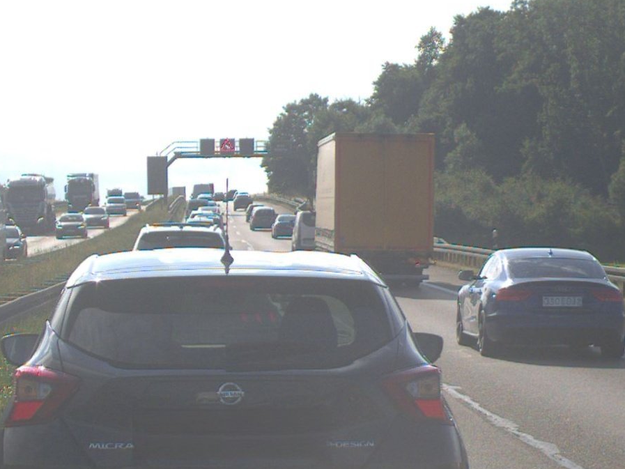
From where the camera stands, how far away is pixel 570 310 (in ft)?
96.0

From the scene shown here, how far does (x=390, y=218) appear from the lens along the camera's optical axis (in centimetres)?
6095

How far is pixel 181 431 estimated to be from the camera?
808 cm

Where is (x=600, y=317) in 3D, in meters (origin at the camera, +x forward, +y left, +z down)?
(29.27, -3.53, 1.01)

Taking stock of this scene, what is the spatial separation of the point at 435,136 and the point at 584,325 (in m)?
31.8

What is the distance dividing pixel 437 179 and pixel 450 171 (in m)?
0.54

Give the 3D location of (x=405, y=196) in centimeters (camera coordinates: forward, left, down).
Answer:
(6096, -237, -97)

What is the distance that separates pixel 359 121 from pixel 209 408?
5309cm

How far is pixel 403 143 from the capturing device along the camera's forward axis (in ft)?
200

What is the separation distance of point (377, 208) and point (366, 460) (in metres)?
52.8

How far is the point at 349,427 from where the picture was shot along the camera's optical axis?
8232mm

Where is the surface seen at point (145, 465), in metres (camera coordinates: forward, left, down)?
(8.14, 0.57, 0.79)

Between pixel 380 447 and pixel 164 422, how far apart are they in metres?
0.77

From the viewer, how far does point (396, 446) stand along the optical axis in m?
8.25

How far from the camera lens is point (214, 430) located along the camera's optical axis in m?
8.09

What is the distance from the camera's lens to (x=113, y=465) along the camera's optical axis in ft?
26.9

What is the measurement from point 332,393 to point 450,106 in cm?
5303

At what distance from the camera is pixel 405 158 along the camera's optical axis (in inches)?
2400
